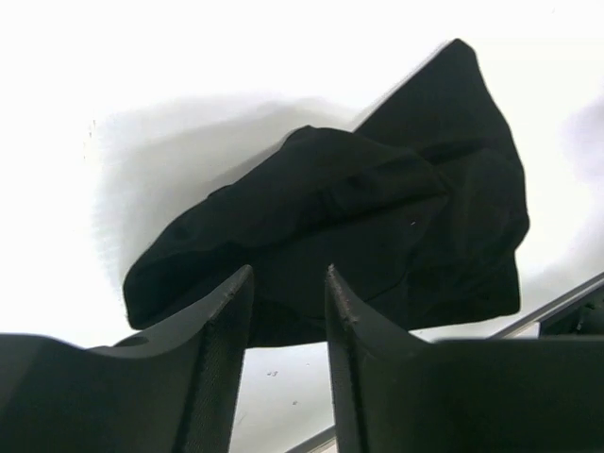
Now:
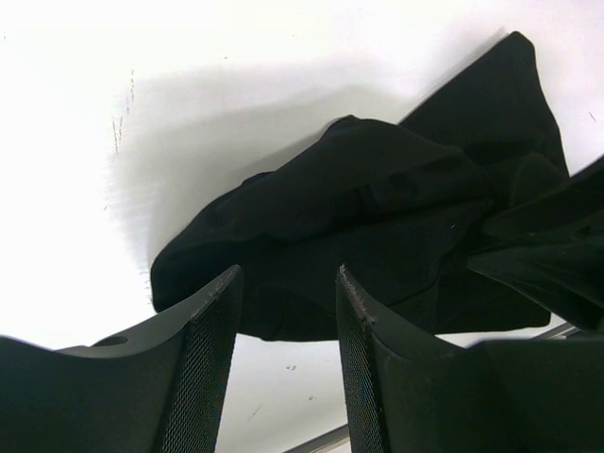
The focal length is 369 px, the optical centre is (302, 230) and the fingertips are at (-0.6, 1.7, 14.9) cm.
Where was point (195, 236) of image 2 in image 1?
[163, 249]
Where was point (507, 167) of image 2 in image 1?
[460, 165]
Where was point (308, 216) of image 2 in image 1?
[272, 224]
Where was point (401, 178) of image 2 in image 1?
[361, 180]
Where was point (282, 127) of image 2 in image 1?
[241, 142]
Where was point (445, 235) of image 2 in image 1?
[408, 232]
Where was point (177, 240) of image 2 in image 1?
[146, 255]
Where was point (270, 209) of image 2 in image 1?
[233, 220]
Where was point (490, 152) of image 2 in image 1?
[444, 152]
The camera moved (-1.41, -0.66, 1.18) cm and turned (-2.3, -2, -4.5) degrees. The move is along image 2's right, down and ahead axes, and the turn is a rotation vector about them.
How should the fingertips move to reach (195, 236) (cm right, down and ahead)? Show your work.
In image 1: (163, 249)
Lens distortion: small, but there's too little parallax to triangulate reliably
Depth by eye ≈ 21.7 cm
Right of the camera = (x - centre x) · depth / focal length = (195 - 302) · 21.7 / 369 = -6.3 cm
Down from the camera = (y - centre y) · depth / focal length = (236 - 230) · 21.7 / 369 = 0.4 cm
From the fingertips = (right, down, depth) - fingertips = (-6.3, 0.4, 21.7) - (-0.6, 1.7, 14.9) = (-5.7, -1.3, 6.8) cm
Between the fingers? no
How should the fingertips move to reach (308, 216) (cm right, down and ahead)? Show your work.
In image 1: (272, 224)
Lens distortion: small
With the camera's turn undone = (272, 224) rotated by (2.3, 2, 4.5) degrees = (286, 207)
Shift in x = 286 - 308 = -22 px
Pixels from centre = 286 - 302 = -16 px
Depth = (focal length · move right - pixels from centre · move ahead) / shift = (369 · (-1.41) - (-16) · 1.18) / (-22) = (-520.29 - (-18.88)) / (-22) = -501.41 / (-22) = 22.8 cm
Right of the camera = (x - centre x) · depth / focal length = (308 - 302) · 22.8 / 369 = 0.4 cm
Down from the camera = (y - centre y) · depth / focal length = (216 - 230) · 22.8 / 369 = -0.9 cm
From the fingertips = (right, down, depth) - fingertips = (0.4, -0.9, 22.8) - (-0.6, 1.7, 14.9) = (1.0, -2.6, 7.9) cm
Between the fingers? no
